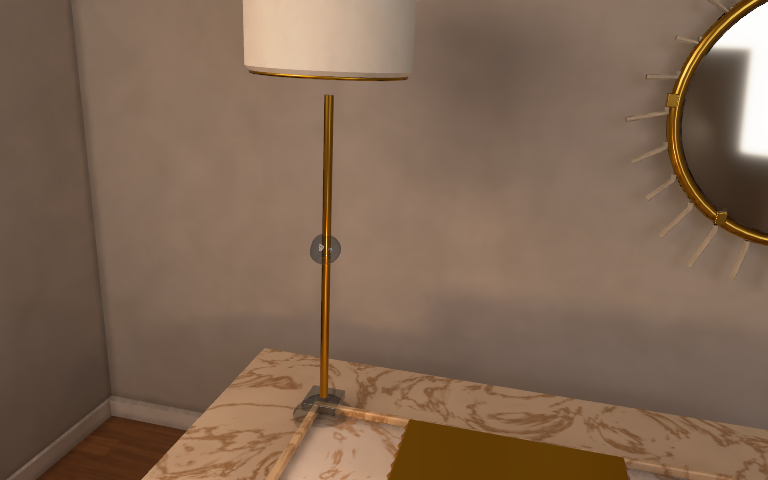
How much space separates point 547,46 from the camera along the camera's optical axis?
2.18 meters

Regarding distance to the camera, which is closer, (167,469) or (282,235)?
(167,469)

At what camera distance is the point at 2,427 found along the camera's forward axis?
2.47 meters

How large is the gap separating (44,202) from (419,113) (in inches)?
63.37

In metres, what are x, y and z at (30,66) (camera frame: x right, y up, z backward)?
(-1.396, 0.685, -2.399)

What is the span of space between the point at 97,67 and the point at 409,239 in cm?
154.0

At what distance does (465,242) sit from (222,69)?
1.22 m

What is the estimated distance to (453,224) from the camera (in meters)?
2.45

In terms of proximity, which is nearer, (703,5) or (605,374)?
(703,5)

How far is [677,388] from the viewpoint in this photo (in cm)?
242.0

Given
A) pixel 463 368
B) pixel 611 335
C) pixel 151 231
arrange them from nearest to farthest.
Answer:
pixel 611 335, pixel 463 368, pixel 151 231

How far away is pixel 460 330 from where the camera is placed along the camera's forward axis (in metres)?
2.57

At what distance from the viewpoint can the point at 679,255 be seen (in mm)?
2273

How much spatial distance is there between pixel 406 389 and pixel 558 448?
681mm

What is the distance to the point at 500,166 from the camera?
233.7 centimetres

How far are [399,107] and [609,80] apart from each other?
77.1 centimetres

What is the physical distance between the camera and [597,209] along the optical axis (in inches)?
90.40

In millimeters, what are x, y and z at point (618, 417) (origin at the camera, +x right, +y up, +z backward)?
(774, -586, -2005)

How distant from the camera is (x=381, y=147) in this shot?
242.7 centimetres

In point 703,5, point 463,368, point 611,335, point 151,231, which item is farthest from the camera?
point 151,231

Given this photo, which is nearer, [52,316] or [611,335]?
[611,335]

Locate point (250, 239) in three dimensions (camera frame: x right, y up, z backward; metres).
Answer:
(-0.591, 0.002, -2.687)

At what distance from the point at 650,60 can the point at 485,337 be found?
48.44 inches
